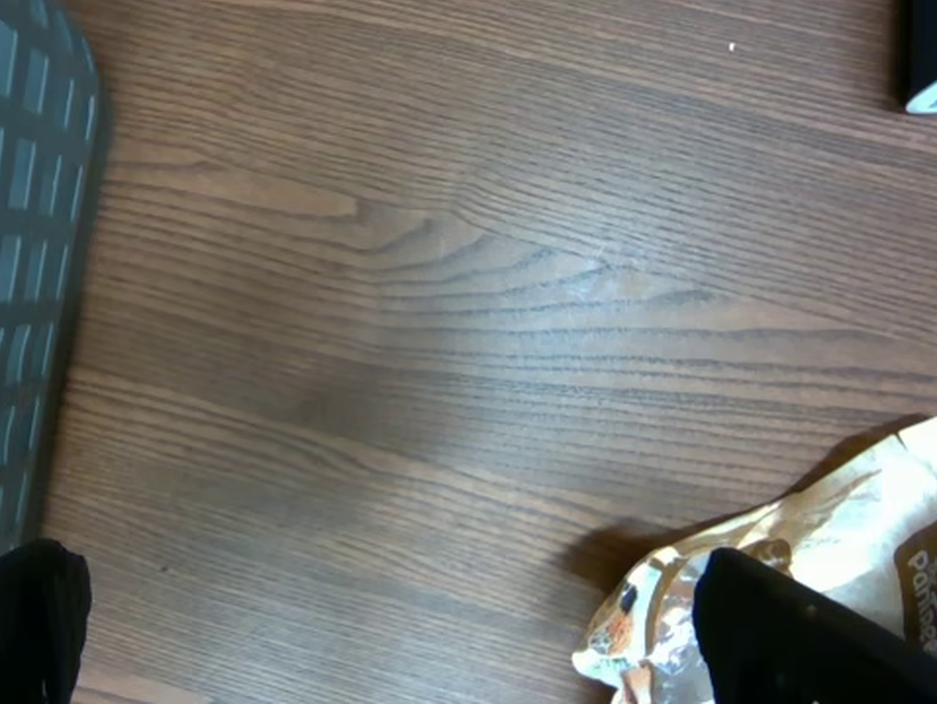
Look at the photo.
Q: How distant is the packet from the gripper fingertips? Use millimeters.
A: approximately 345 millimetres
